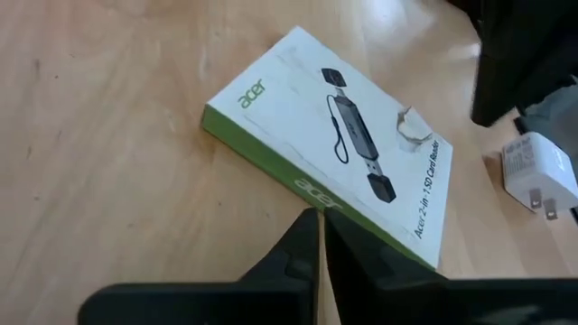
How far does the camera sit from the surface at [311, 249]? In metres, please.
~0.072 metres
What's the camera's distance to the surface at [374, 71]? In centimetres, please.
~20.8 centimetres
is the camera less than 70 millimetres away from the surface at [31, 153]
nope
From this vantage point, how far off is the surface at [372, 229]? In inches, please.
~4.7 inches
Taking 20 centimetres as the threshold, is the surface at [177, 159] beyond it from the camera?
nope
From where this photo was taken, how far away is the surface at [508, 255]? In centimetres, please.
~17.2 centimetres
